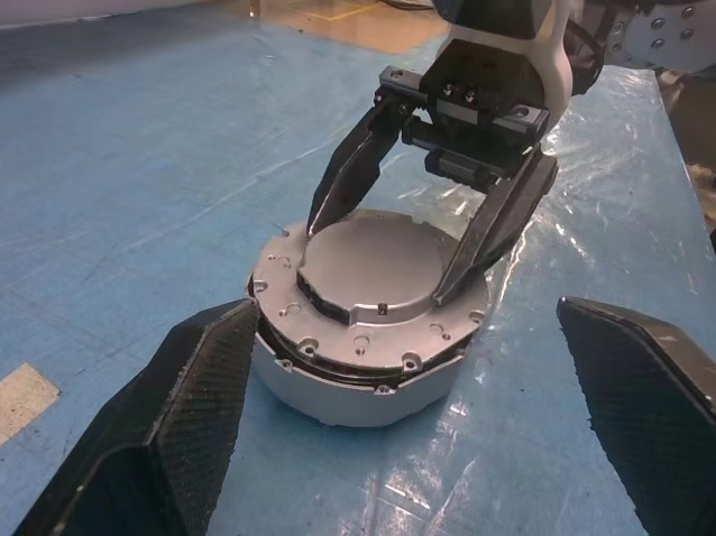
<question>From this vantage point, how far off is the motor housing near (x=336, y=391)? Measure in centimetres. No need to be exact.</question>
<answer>15 centimeters</answer>
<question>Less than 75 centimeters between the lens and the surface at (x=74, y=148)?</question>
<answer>Yep</answer>
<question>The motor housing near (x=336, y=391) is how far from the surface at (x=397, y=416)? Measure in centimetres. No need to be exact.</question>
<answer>3 centimeters</answer>
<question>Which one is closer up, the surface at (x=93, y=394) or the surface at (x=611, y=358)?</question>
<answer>The surface at (x=611, y=358)</answer>
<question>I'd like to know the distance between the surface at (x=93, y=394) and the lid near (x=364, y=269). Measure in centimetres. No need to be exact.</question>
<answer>11 centimeters</answer>
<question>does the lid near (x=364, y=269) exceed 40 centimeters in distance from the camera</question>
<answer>Nope</answer>
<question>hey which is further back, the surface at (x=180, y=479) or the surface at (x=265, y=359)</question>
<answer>The surface at (x=265, y=359)</answer>
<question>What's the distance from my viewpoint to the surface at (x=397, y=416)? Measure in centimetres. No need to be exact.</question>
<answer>16 centimeters</answer>
